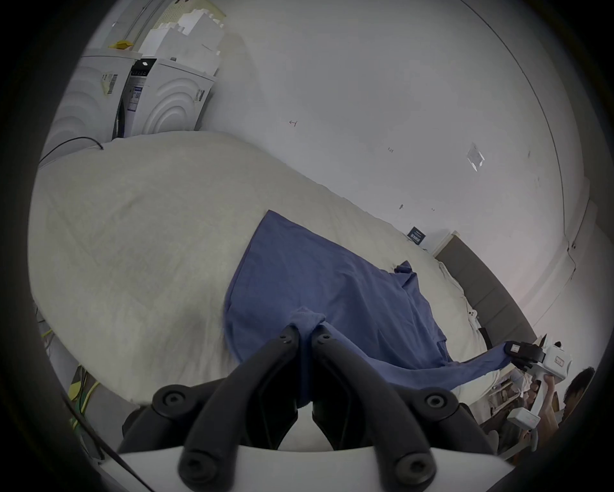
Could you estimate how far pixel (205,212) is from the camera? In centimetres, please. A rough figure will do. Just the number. 34
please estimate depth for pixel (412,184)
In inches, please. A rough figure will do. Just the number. 46
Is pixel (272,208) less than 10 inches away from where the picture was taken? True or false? false
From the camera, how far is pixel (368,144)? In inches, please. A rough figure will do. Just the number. 41
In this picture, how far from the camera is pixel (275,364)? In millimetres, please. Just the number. 67
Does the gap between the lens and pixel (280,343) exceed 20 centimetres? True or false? false
